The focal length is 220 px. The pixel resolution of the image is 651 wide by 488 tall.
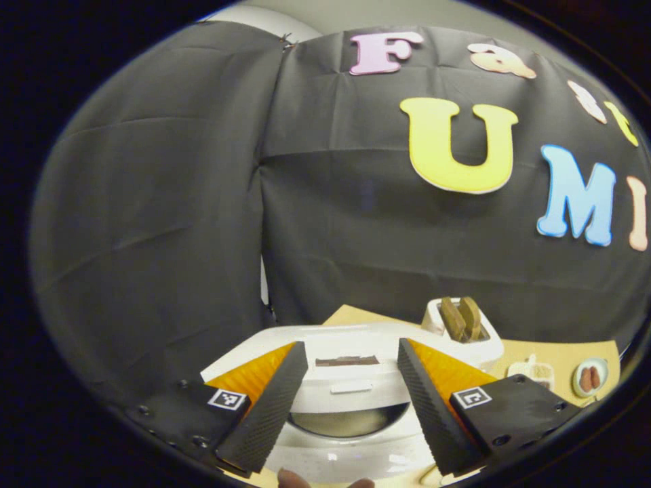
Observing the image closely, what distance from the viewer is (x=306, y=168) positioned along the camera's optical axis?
71.2 cm

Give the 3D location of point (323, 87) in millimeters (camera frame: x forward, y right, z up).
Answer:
(624, -31, 681)

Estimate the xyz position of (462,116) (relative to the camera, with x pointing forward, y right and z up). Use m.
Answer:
(0.434, 0.386, 0.436)

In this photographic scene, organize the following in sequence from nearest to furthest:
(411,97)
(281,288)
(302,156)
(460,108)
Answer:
1. (460,108)
2. (411,97)
3. (302,156)
4. (281,288)

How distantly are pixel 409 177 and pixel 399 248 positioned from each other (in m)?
0.239

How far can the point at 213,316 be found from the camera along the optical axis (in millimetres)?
744

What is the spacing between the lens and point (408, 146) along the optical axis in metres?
0.540

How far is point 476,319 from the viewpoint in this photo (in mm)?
342

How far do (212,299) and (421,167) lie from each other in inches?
34.92

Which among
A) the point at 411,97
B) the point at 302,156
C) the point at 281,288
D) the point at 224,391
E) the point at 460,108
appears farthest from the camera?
the point at 281,288

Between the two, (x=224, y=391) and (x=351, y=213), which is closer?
(x=224, y=391)

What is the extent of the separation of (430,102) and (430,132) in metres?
0.128

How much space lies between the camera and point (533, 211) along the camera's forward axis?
389 millimetres

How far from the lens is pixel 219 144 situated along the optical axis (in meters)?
0.662

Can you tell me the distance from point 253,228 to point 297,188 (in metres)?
0.274

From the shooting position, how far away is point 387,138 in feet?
1.854

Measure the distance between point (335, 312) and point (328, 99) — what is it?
90.0cm

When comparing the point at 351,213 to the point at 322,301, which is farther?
the point at 322,301

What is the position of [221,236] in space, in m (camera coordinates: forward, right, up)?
(0.753, -0.394, 0.035)

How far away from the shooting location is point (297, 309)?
2.836 feet

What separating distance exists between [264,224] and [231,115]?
21.39 inches

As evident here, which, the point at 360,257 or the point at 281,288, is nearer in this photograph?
the point at 360,257

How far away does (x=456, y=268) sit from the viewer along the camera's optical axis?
0.544 meters
